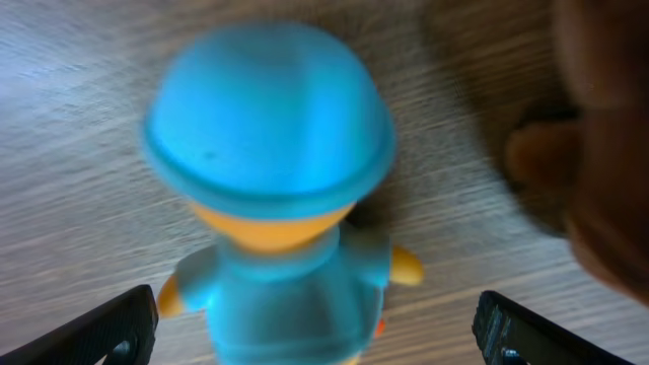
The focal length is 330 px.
Should the gripper move to the right or to the left in order to pull away from the brown plush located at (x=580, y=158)?
Left.
Toward which side of the frame must the blue cap located at (x=269, y=133) be moved to get to the brown plush? Say left or right.
Right.
Depth relative to the camera, the brown plush vs the blue cap located at (x=269, y=133): closer or farther?
Farther.
